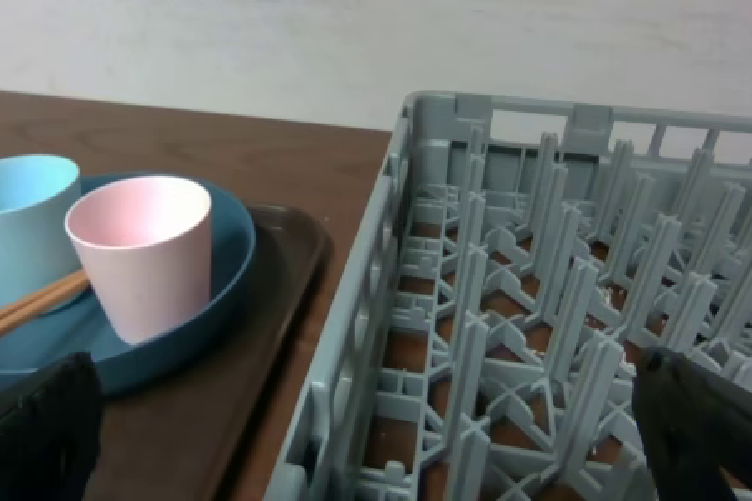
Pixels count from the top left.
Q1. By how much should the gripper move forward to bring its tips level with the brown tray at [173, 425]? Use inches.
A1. 5.3 inches

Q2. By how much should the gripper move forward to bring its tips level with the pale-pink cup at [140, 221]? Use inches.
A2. 8.5 inches

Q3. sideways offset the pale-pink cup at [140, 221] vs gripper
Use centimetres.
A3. 13.1 centimetres to the left

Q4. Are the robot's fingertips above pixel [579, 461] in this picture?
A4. yes

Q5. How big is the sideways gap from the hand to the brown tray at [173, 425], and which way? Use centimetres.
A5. 9.6 centimetres to the left

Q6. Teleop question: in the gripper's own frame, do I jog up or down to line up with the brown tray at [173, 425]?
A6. down

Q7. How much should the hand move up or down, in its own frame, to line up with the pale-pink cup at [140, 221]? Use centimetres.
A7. 7.5 centimetres down

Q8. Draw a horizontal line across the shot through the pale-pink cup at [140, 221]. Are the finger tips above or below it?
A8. below

